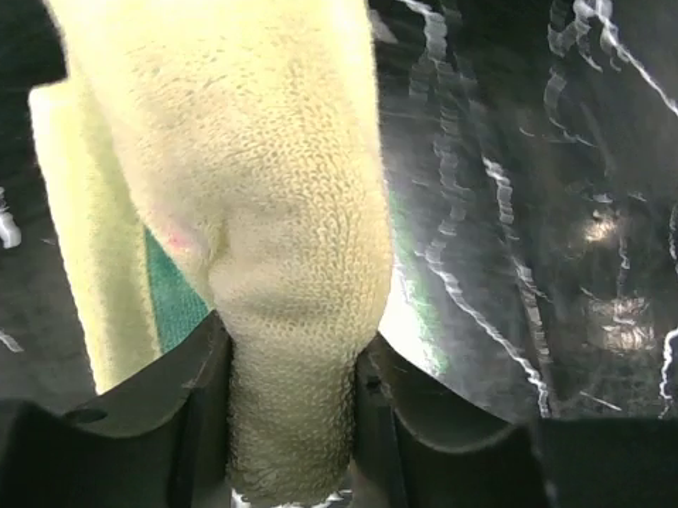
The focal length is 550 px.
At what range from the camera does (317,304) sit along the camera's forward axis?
0.351 ft

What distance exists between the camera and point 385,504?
91 millimetres

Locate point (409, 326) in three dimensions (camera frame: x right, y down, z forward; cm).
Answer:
(2.1, 2.2, 17.1)

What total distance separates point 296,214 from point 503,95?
92mm

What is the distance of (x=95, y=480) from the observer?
0.046 meters

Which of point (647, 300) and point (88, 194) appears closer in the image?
point (88, 194)

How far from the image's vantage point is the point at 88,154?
0.448 feet

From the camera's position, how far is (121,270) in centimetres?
14.6

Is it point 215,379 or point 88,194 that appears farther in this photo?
point 88,194

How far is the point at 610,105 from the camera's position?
167 mm

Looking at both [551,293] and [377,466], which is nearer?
[377,466]

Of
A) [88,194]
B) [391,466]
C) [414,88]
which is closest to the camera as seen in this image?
[391,466]

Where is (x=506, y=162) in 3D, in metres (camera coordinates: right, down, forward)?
(0.049, -0.027, 0.166)

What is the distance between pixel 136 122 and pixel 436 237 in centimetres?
9.7

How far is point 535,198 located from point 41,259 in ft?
0.485

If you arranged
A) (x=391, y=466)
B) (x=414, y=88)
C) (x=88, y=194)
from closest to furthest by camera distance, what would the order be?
(x=391, y=466), (x=88, y=194), (x=414, y=88)

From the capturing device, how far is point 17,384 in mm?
160

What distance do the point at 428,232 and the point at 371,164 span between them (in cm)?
6.6

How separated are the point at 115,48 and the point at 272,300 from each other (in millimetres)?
55

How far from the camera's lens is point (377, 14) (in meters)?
0.156

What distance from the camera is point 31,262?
15.6 centimetres

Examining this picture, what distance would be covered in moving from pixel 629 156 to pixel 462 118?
5.2cm

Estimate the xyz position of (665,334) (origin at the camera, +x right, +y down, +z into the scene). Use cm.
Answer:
(10.3, 2.5, 18.0)
